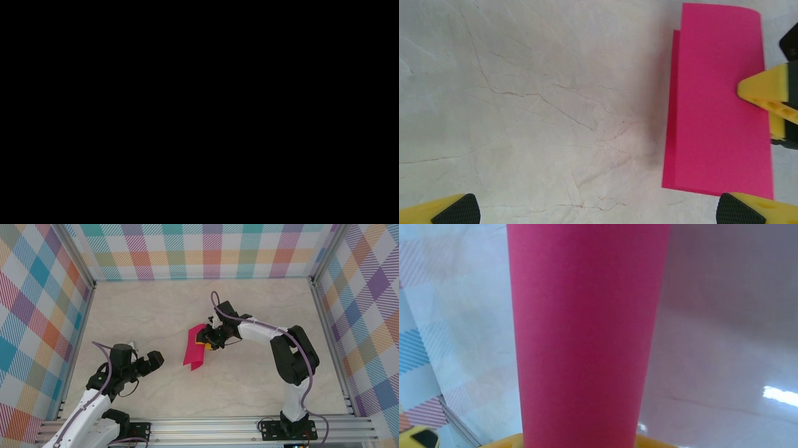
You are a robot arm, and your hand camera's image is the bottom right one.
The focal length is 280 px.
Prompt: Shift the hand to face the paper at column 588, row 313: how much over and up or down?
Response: 0.002 metres right, 0.055 metres up.

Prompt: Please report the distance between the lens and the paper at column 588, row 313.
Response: Approximately 0.050 metres.

